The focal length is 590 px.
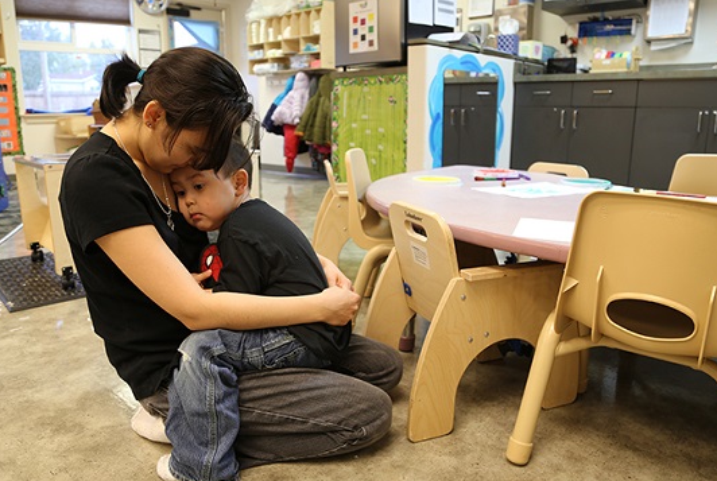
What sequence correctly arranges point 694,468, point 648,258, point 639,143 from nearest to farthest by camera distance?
point 648,258
point 694,468
point 639,143

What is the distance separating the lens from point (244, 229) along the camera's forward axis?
1265 millimetres

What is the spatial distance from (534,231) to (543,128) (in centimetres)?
334

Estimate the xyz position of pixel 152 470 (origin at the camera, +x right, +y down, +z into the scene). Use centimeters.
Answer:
(-47, 52, 132)

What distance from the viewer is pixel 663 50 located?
4.60 m

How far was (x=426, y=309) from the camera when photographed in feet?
5.24

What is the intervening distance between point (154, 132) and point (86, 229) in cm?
23

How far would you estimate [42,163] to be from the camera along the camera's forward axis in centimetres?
253

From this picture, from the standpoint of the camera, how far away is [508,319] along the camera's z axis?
57.1 inches

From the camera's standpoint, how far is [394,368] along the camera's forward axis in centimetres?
157

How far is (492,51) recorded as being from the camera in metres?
4.23

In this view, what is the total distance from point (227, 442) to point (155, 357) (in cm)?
25

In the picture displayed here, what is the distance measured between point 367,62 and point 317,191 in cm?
199

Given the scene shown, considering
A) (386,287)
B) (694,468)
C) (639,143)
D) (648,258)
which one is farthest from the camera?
(639,143)

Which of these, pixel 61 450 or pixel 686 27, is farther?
pixel 686 27

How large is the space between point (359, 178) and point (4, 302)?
162cm

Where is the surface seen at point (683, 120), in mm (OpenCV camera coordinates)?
(2048, -755, 3791)

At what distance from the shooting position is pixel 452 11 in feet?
13.3

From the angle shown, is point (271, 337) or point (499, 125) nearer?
point (271, 337)

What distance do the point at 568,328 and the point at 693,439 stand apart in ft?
1.30

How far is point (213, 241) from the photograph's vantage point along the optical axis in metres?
1.46

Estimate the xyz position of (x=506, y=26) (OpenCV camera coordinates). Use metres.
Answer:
(1.27, -1.84, 5.15)

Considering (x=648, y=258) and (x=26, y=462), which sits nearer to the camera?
(x=648, y=258)
